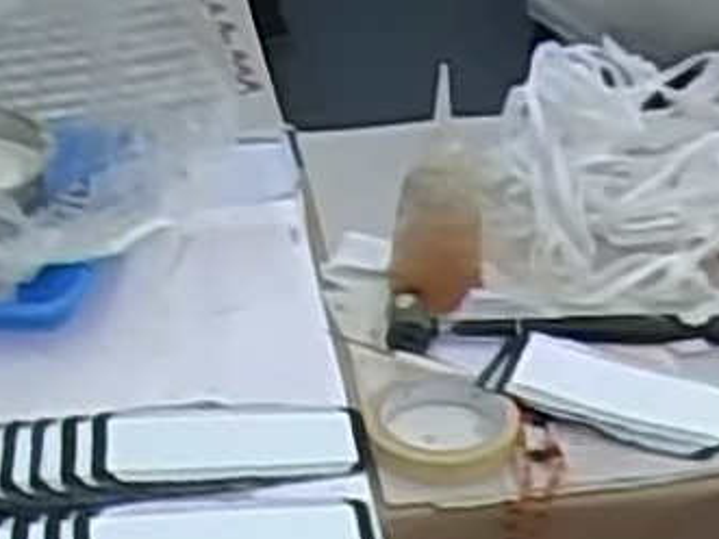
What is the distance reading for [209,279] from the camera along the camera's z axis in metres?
1.061

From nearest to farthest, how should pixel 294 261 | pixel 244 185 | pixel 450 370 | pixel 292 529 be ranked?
pixel 292 529 → pixel 450 370 → pixel 294 261 → pixel 244 185

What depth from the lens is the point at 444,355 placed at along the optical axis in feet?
3.371

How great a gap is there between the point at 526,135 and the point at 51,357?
0.383 m

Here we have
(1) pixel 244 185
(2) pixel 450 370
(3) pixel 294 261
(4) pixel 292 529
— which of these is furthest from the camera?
(1) pixel 244 185

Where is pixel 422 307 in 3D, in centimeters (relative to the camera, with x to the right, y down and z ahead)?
(4.3, 2.6, 105.5)

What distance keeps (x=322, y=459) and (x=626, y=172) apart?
0.357 metres

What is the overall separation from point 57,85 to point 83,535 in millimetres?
590

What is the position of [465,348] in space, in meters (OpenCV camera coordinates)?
(0.072, 0.054, 1.035)

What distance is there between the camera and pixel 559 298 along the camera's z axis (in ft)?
3.528

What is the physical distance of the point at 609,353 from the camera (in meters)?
1.025

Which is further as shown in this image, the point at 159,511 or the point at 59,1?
the point at 59,1

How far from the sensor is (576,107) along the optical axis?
1148 millimetres

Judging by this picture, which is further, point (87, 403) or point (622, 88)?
point (622, 88)

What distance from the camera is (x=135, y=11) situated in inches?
51.05

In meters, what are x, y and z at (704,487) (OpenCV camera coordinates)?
(0.208, 0.132, 0.922)

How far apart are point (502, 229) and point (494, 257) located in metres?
0.022

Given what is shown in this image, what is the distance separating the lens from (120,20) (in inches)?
51.24

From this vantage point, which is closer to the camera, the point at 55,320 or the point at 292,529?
the point at 292,529

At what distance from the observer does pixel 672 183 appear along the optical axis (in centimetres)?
111.8

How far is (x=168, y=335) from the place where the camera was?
1.043 meters

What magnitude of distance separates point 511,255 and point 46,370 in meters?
0.345

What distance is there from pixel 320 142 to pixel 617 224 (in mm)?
326
